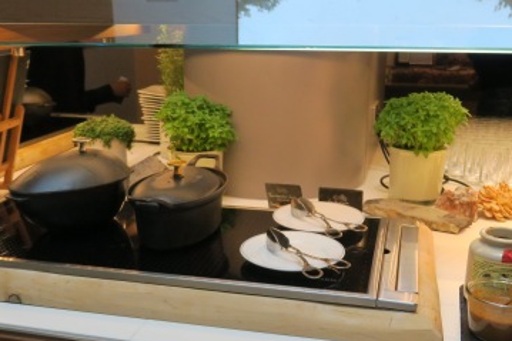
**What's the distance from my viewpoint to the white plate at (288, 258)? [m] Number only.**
1.51

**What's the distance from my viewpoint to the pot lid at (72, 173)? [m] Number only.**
1.59

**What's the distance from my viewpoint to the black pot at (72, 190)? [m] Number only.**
1.57

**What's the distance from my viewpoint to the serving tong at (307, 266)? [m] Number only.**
1.49

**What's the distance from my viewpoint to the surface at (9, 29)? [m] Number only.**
1.54

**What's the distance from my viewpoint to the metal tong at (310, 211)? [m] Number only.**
1.66

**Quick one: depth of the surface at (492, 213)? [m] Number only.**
1.85

